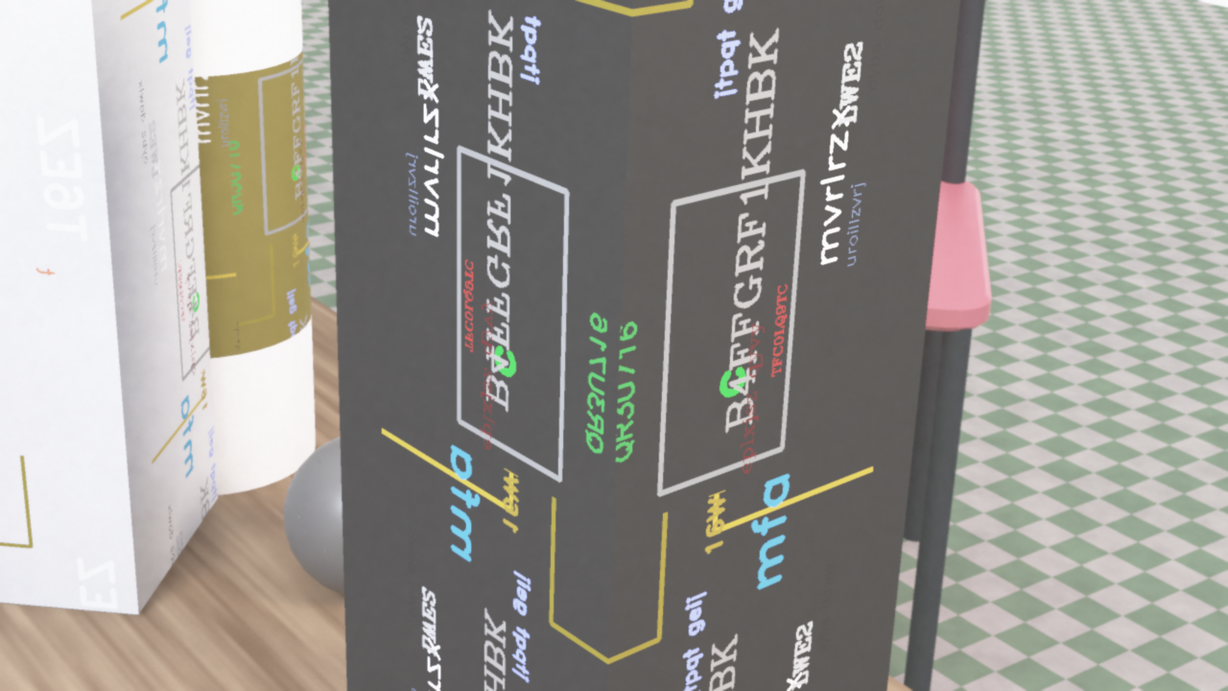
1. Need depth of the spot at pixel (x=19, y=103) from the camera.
15.3 inches
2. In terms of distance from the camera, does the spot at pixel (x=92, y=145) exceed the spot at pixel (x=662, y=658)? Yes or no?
Yes
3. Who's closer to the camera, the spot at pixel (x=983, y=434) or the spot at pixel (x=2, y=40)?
The spot at pixel (x=2, y=40)
